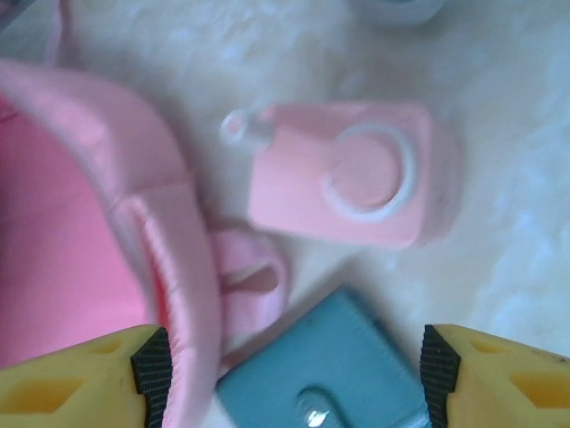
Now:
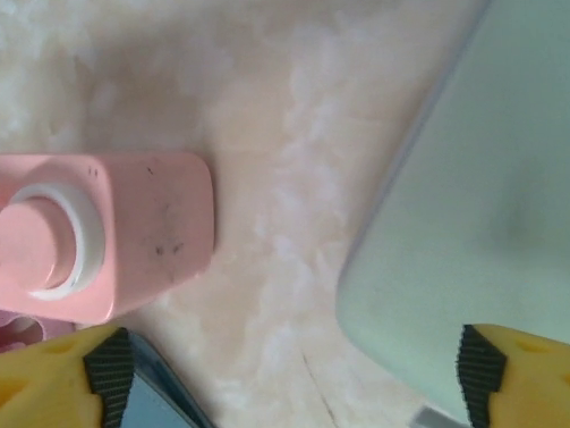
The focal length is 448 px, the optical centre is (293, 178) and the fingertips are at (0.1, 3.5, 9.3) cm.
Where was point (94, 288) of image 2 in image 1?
[404, 215]
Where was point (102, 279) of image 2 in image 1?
[412, 208]
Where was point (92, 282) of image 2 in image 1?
[404, 208]
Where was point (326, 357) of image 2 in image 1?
[563, 330]
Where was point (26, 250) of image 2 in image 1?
[366, 170]
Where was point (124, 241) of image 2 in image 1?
[431, 178]
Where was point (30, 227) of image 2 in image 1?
[370, 153]
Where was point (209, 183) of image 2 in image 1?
[458, 157]
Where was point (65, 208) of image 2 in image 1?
[398, 141]
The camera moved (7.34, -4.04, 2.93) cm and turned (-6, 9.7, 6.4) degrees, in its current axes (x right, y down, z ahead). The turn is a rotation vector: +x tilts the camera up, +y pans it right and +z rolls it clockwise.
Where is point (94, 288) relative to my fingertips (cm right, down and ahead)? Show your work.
Same point in image 1: (404, 215)
Lens distortion: small
With the camera's turn undone = (404, 215) rotated by (6, -9.7, -6.4) degrees = (327, 160)
Shift in x = 327 - 94 = 233 px
Pixels from centre = 327 - 293 = 34 px
Depth = (focal length * move right - pixels from centre * move ahead) / shift = (448 * 7.34 - 34 * 2.93) / 233 = (3288.32 - 99.62) / 233 = 3188.7 / 233 = 13.7 cm
Right of the camera = (x - centre x) * depth / focal length = (94 - 293) * 13.7 / 448 = -6.1 cm
Down from the camera = (y - centre y) * depth / focal length = (288 - 178) * 13.7 / 448 = 3.4 cm
From the fingertips = (right, down, depth) - fingertips = (-6.1, 3.4, 13.7) - (0.1, 3.5, 9.3) = (-6.2, -0.1, 4.4) cm
Is that point where the fingertips would close? no
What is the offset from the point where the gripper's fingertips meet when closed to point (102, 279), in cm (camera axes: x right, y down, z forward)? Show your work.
Same point in image 1: (412, 208)
Lens distortion: small
With the camera's turn undone = (412, 208) rotated by (6, -9.7, -6.4) degrees = (334, 152)
Shift in x = 334 - 102 = 232 px
Pixels from centre = 334 - 293 = 41 px
Depth = (focal length * move right - pixels from centre * move ahead) / shift = (448 * 7.34 - 41 * 2.93) / 232 = (3288.32 - 120.13) / 232 = 3168.19 / 232 = 13.7 cm
Right of the camera = (x - centre x) * depth / focal length = (102 - 293) * 13.7 / 448 = -5.8 cm
Down from the camera = (y - centre y) * depth / focal length = (279 - 178) * 13.7 / 448 = 3.1 cm
From the fingertips = (right, down, depth) - fingertips = (-5.8, 3.1, 13.7) - (0.1, 3.5, 9.3) = (-5.9, -0.4, 4.4) cm
Is that point where the fingertips would close? no
